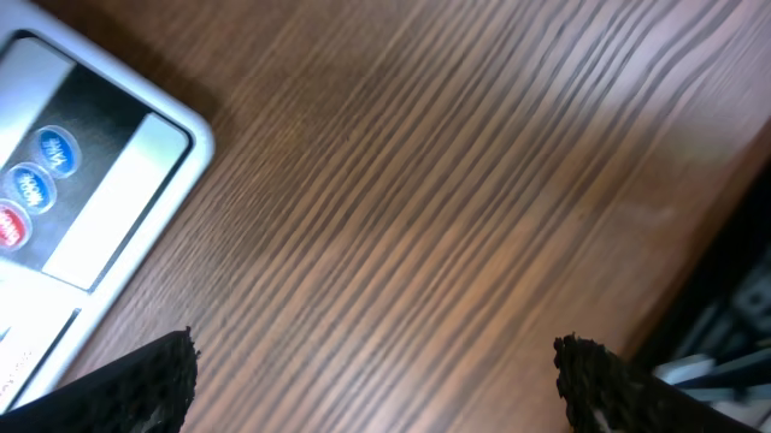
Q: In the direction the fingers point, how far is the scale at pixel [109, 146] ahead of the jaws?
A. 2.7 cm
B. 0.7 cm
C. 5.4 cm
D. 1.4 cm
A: C
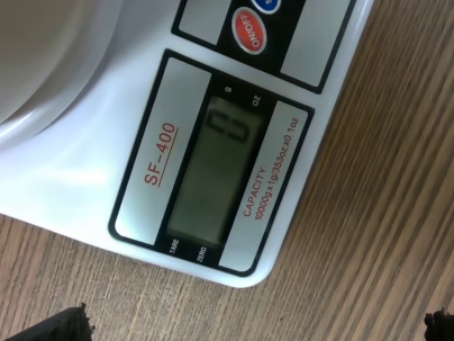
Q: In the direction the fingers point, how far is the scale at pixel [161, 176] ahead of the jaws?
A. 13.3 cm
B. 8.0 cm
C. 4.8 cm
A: C
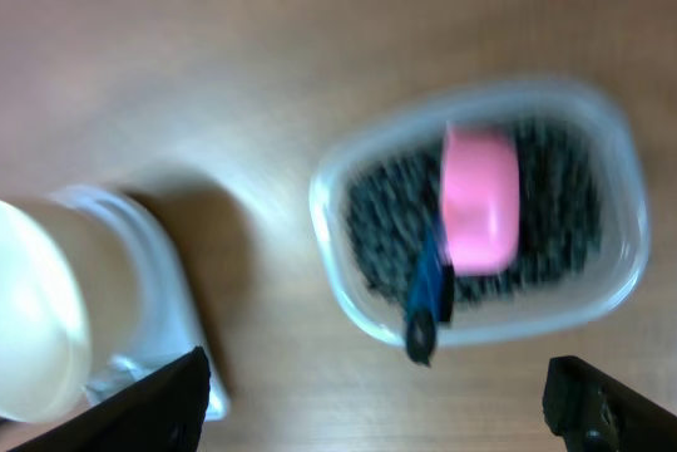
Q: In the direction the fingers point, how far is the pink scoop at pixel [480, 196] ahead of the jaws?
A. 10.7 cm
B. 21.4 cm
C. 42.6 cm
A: A
